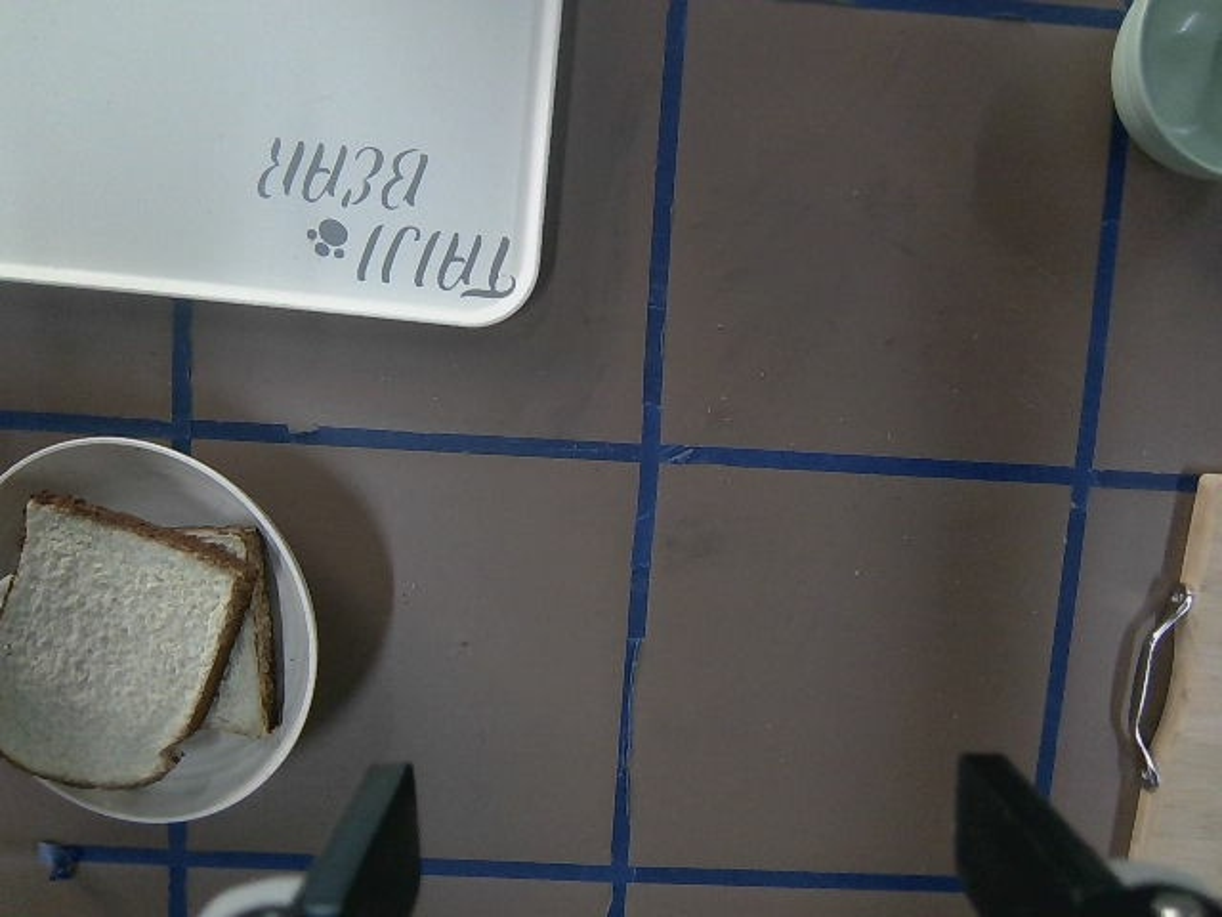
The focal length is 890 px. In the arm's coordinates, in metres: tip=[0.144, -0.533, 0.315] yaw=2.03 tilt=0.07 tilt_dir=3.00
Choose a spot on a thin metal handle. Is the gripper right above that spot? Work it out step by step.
Thin metal handle: at (1180, 597)
Where the gripper would land: (615, 535)
Gap right in the picture: about 0.311 m
Gap up in the picture: about -0.040 m
Picture right, in the arm's axes = (cos(yaw), sin(yaw)) = (cos(2.03), sin(2.03)) = (-0.443, 0.896)
Picture up, in the arm's axes = (-sin(yaw), cos(yaw)) = (-0.896, -0.443)
Move = gap right * picture right + gap up * picture up = 0.311 * (-0.443, 0.896) + (-0.040) * (-0.896, -0.443) = (-0.102, 0.296) m
Goal = tip + move = (0.144, -0.533) + (-0.102, 0.296) = (0.042, -0.237) m
Length of the move = sqrt((-0.102)^2 + 0.296^2) = 0.313 m
Lined up (within 0.02 m)? 0.313 >= 0.02, so no
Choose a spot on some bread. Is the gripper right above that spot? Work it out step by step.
Bread: at (121, 619)
Where the gripper would land: (615, 535)
Gap right in the picture: about -0.250 m
Gap up in the picture: about -0.032 m
Picture right, in the arm's axes = (cos(yaw), sin(yaw)) = (cos(2.03), sin(2.03)) = (-0.443, 0.896)
Picture up, in the arm's axes = (-sin(yaw), cos(yaw)) = (-0.896, -0.443)
Move = gap right * picture right + gap up * picture up = -0.250 * (-0.443, 0.896) + (-0.032) * (-0.896, -0.443) = (0.139, -0.210) m
Goal = tip + move = (0.144, -0.533) + (0.139, -0.210) = (0.283, -0.743) m
Length of the move = sqrt(0.139^2 + (-0.210)^2) = 0.252 m
Lined up (within 0.02 m)? 0.252 >= 0.02, so no
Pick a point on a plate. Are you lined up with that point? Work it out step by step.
Plate: at (149, 482)
Where the gripper would land: (615, 535)
Gap right in the picture: about -0.240 m
Gap up in the picture: about 0.035 m
Picture right, in the arm's axes = (cos(yaw), sin(yaw)) = (cos(2.03), sin(2.03)) = (-0.443, 0.896)
Picture up, in the arm's axes = (-sin(yaw), cos(yaw)) = (-0.896, -0.443)
Move = gap right * picture right + gap up * picture up = -0.240 * (-0.443, 0.896) + 0.035 * (-0.896, -0.443) = (0.075, -0.231) m
Goal = tip + move = (0.144, -0.533) + (0.075, -0.231) = (0.219, -0.764) m
Length of the move = sqrt(0.075^2 + (-0.231)^2) = 0.243 m
Lined up (within 0.02 m)? 0.243 >= 0.02, so no
